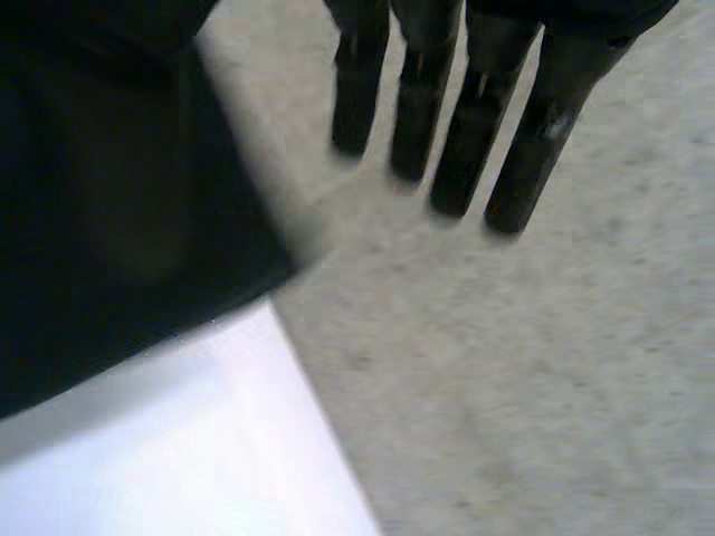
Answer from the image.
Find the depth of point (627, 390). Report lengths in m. Approx. 0.473m.
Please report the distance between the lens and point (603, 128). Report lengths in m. Approx. 0.486m.
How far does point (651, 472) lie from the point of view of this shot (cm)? Approx. 46.6cm.
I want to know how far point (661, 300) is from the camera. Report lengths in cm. Approx. 46.9cm.
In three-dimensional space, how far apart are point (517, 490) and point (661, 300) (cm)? Approx. 26.3cm.
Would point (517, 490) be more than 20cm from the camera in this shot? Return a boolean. True
